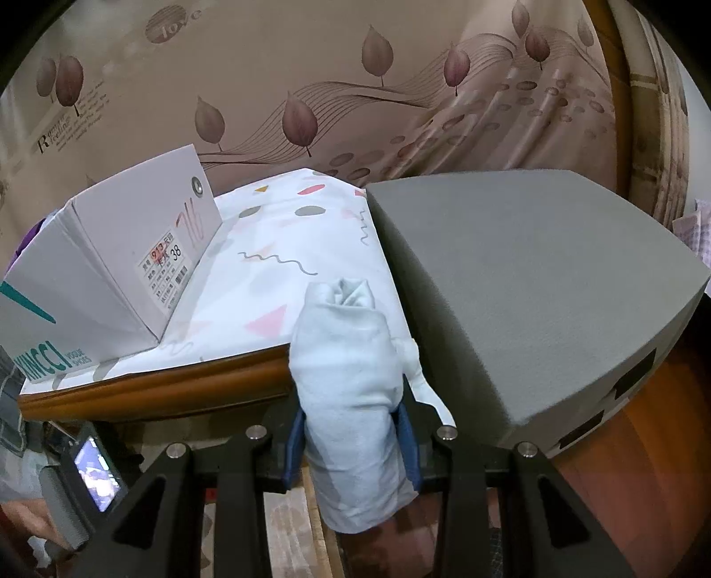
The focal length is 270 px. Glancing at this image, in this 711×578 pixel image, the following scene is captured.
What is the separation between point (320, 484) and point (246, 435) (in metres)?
0.038

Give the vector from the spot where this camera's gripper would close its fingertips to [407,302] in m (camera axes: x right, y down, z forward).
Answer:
(0.054, -0.041, 0.130)

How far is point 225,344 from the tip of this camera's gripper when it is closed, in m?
0.071

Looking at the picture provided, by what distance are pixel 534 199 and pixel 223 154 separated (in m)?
0.500

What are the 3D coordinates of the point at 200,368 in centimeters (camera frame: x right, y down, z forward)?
(-8.4, 3.4, 13.3)

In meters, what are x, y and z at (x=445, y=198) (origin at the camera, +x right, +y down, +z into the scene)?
(0.123, -0.140, 0.319)

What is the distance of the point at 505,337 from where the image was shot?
0.484 ft

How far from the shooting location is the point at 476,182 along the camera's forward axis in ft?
1.155

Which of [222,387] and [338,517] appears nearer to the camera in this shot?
[338,517]

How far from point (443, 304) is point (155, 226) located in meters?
0.227

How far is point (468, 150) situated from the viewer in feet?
1.315

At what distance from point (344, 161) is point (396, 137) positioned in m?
0.103

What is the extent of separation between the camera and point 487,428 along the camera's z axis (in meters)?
0.138

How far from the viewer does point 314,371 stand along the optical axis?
9.4 centimetres

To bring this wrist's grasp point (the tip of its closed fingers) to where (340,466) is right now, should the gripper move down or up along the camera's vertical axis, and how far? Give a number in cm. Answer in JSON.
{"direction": "down", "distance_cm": 2.0}

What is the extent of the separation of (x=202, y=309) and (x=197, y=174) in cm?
18.3

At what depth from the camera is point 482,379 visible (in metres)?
0.138

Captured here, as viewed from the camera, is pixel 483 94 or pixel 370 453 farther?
pixel 483 94

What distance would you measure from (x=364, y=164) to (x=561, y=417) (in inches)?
18.80

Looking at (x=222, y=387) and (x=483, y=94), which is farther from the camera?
(x=483, y=94)

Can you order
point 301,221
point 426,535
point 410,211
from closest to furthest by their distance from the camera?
point 301,221 → point 410,211 → point 426,535

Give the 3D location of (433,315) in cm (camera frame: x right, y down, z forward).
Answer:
(6.3, 0.7, 20.2)

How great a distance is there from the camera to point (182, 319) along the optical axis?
168mm

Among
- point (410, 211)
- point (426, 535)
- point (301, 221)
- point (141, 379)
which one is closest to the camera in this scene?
point (141, 379)

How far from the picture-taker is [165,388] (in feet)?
0.446

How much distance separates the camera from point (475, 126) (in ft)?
1.197

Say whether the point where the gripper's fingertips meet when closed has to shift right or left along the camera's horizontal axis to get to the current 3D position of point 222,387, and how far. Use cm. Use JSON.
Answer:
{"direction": "left", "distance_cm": 7.3}
